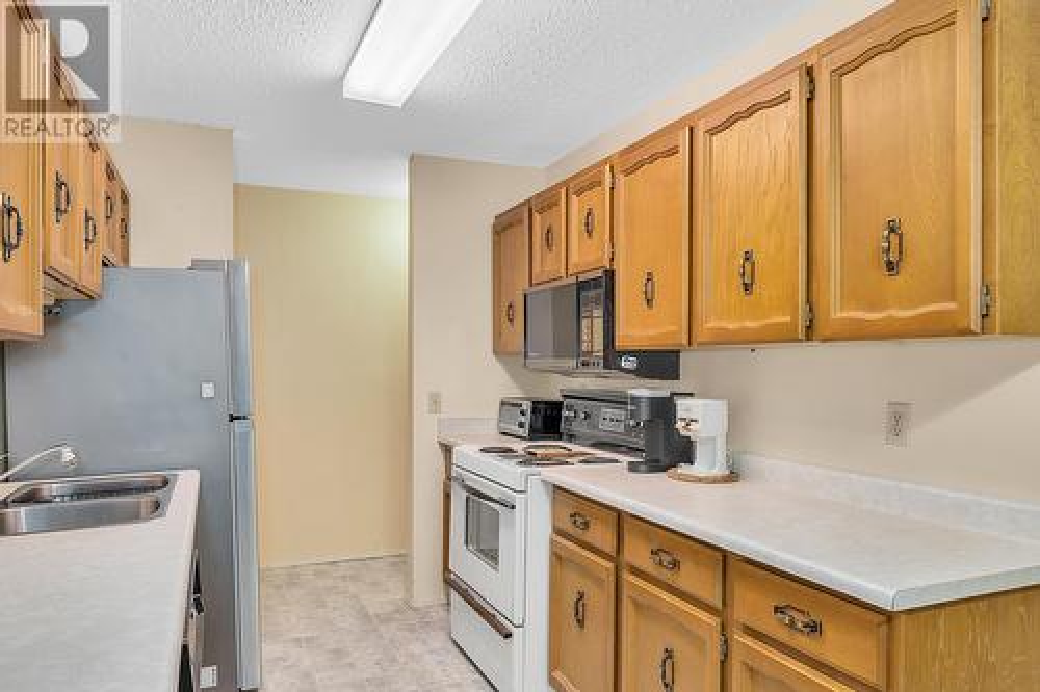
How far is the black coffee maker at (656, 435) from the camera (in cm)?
244.5
